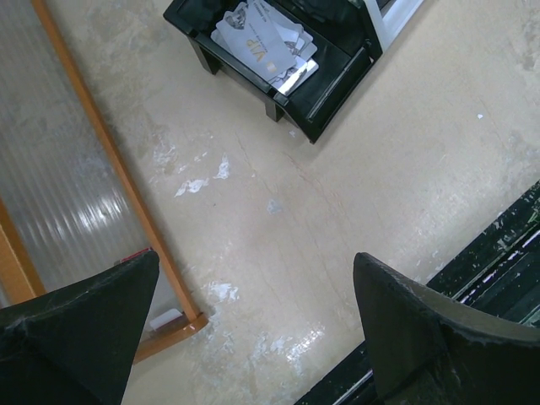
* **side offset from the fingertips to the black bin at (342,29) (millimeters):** right 81
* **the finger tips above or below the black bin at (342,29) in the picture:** below
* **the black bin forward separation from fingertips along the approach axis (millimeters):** 280
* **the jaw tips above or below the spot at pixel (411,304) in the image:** above
